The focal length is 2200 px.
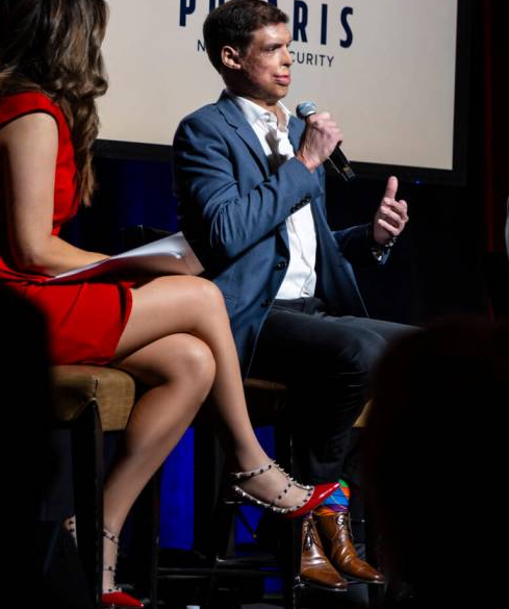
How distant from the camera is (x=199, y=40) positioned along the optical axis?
244 inches

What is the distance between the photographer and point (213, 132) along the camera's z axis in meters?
4.86

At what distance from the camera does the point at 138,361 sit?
3.95 m

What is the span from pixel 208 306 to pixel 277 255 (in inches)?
31.5

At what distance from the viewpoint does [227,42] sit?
515 cm

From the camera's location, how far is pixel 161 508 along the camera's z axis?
678 cm

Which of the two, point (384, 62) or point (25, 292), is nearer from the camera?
point (25, 292)

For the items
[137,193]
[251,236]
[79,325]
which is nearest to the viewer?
[79,325]

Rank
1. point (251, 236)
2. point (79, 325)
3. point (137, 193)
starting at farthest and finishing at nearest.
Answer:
1. point (137, 193)
2. point (251, 236)
3. point (79, 325)

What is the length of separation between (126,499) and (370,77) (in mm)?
3067

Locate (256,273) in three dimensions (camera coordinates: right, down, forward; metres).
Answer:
(0.00, -0.07, 4.70)

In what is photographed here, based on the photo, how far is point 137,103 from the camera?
605 centimetres

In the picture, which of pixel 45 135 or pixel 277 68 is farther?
pixel 277 68

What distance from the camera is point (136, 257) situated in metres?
3.88

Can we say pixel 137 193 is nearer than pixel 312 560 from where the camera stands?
No

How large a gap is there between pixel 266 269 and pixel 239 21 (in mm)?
722

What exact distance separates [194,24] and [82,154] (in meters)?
1.96

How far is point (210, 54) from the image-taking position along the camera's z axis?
5.24m

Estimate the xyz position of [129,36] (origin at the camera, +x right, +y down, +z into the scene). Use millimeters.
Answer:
(-340, -729, 5986)

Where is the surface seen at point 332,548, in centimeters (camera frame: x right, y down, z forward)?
(16, 50, 452)

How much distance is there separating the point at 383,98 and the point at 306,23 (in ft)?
1.34

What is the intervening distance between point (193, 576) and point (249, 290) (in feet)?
2.26

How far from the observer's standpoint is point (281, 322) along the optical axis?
15.1 ft
